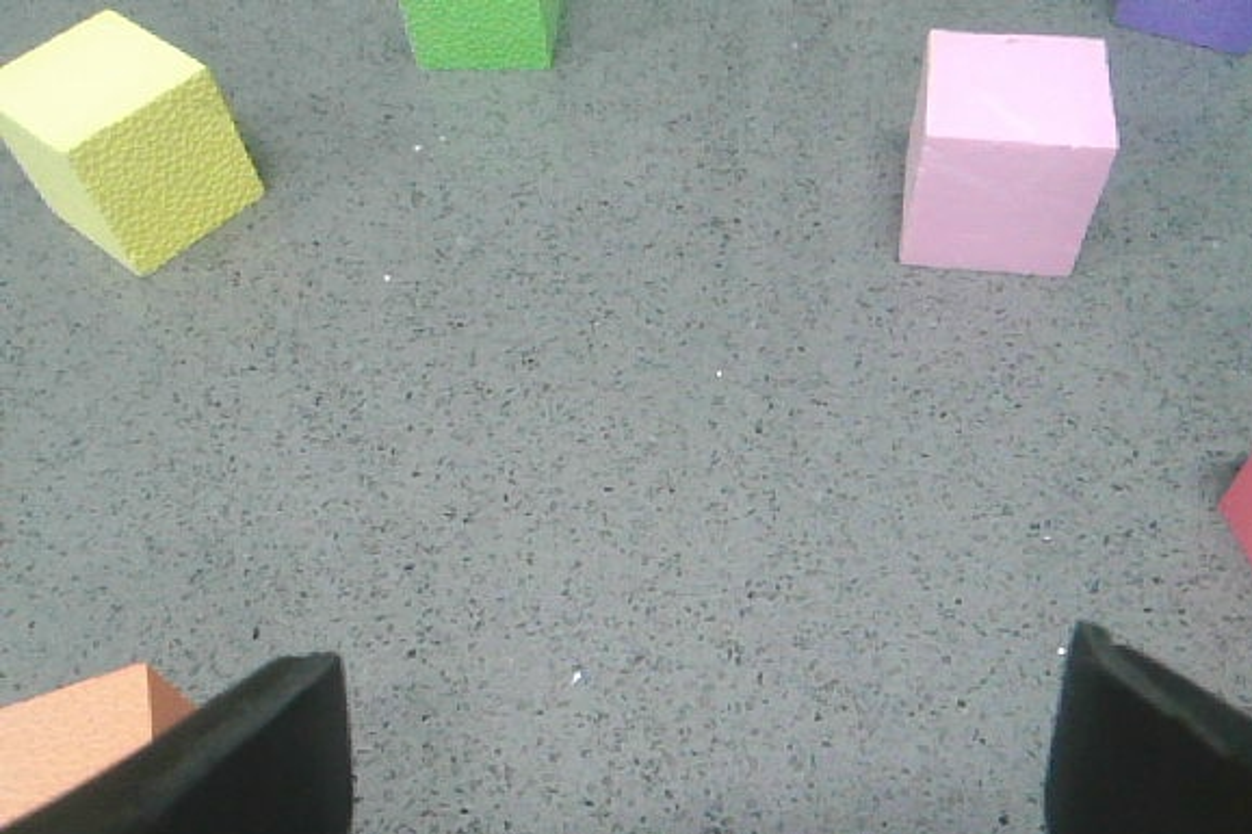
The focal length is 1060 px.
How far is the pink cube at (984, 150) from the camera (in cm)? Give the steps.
Actual size ~ 6.5 cm
Edge pixels: (911, 144), (1111, 161)
Apparent size = sqrt((1111 - 911)**2 + (161 - 144)**2) = 201 px
Distance from the camera = focal length * actual size / apparent size = 1060 * 6.5 / 201 = 34.3 cm
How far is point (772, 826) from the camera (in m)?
0.286
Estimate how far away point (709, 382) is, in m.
0.372
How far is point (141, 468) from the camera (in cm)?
35.8
